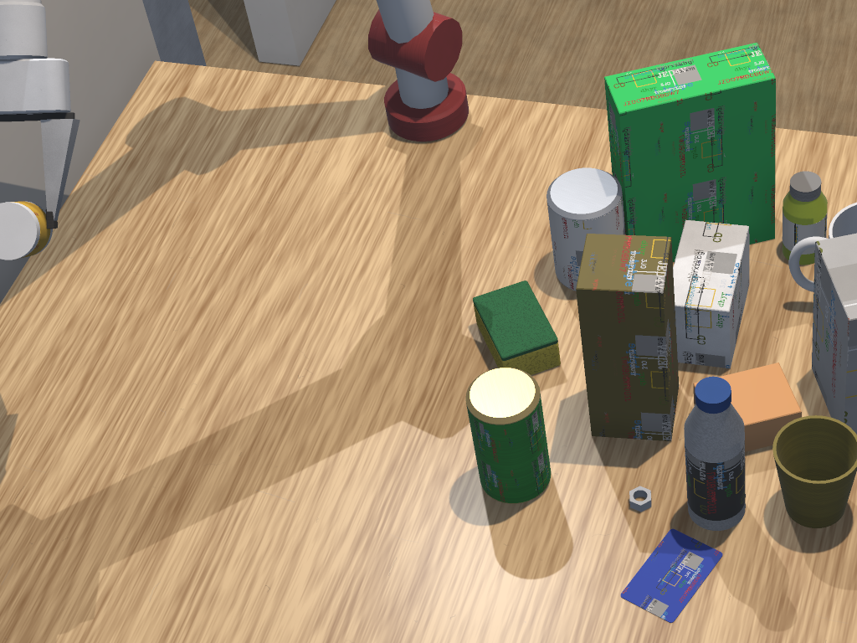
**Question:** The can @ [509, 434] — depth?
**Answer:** 160 cm

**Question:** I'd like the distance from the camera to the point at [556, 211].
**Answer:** 178 cm

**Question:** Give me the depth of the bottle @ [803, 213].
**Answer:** 179 cm

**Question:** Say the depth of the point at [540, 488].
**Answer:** 167 cm

